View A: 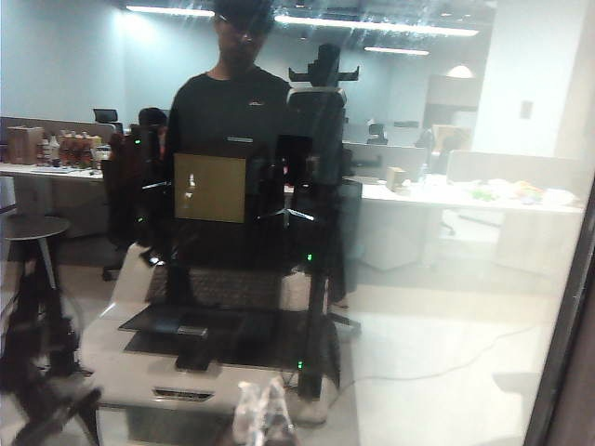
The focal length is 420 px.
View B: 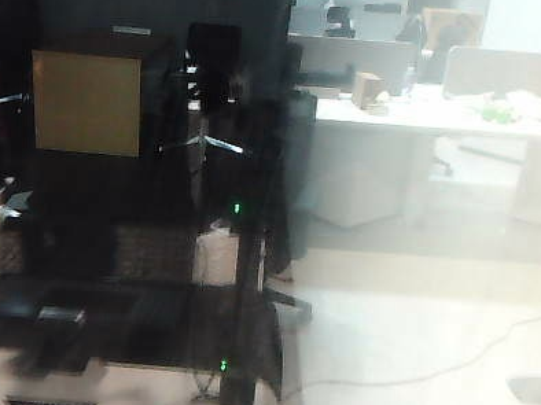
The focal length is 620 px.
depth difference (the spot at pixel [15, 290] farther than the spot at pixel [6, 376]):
18.6 centimetres.
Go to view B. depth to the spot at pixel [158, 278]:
134.3 centimetres.
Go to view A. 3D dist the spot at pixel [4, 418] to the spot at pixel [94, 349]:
25.7 centimetres.
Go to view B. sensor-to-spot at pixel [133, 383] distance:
106.3 centimetres.
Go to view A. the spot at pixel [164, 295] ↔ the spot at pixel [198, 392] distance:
45.7 centimetres.
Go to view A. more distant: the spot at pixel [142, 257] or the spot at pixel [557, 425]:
The spot at pixel [142, 257].
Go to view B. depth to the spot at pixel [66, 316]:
103.6 centimetres.
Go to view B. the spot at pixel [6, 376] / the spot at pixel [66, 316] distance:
14.8 centimetres.
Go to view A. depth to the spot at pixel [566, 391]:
31.2 centimetres.
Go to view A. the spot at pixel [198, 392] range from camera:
102.1 centimetres.
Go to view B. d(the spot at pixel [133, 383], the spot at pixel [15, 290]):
34.7 centimetres.
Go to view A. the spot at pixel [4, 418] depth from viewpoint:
92.8 centimetres.
